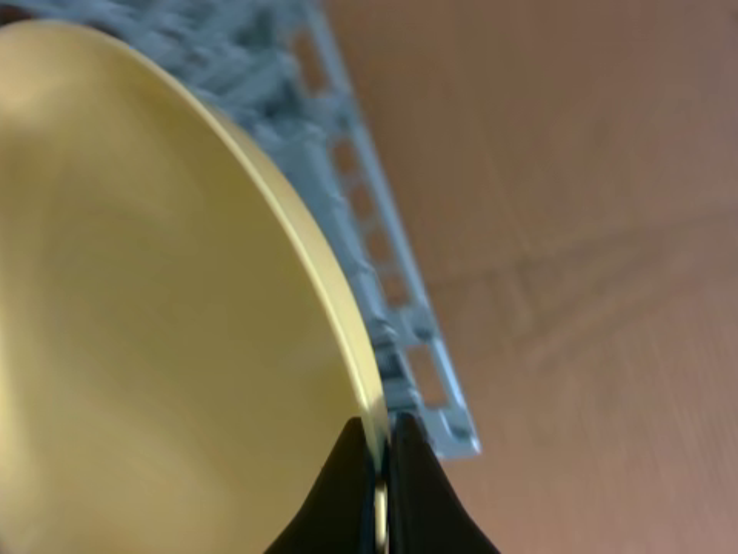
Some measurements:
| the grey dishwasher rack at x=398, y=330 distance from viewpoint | 442 mm |
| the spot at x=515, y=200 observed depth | 450 mm |
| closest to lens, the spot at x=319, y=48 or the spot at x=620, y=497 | the spot at x=319, y=48 |
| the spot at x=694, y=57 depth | 366 mm |
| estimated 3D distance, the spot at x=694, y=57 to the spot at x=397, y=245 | 264 mm |
